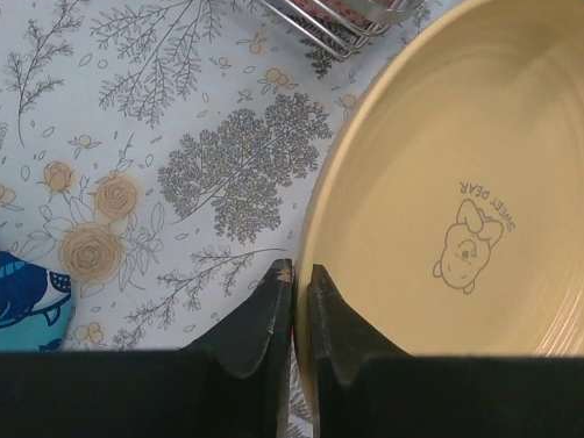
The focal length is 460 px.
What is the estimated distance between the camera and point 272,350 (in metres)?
0.087

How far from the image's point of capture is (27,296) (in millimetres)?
267

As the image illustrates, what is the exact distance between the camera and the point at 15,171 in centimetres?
30.0

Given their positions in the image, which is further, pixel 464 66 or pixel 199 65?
pixel 199 65

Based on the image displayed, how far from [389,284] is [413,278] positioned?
12mm

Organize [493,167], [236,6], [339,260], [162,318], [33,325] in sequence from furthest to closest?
[236,6], [162,318], [33,325], [493,167], [339,260]

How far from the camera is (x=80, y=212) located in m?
0.305

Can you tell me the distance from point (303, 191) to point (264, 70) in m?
0.094

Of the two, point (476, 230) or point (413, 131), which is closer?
point (413, 131)

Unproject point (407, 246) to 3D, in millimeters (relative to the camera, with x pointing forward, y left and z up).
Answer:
(175, -45, -11)

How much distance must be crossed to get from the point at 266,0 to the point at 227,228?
174 millimetres

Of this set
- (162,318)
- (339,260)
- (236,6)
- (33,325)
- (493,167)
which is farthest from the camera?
(236,6)

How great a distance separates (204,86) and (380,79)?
0.226 metres

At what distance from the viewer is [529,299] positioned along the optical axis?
215mm

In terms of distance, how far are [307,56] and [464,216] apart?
20.7 centimetres

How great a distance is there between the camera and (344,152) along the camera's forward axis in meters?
0.126

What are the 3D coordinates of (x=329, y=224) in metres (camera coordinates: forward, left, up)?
(0.148, -0.012, -0.002)

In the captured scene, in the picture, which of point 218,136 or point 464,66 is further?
point 218,136

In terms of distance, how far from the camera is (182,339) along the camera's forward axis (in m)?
0.309

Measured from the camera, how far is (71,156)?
0.307 meters

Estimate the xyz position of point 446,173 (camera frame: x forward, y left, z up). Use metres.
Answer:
(0.175, -0.060, 0.018)

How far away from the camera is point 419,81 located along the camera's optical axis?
6.01 inches

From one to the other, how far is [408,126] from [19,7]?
0.961 ft
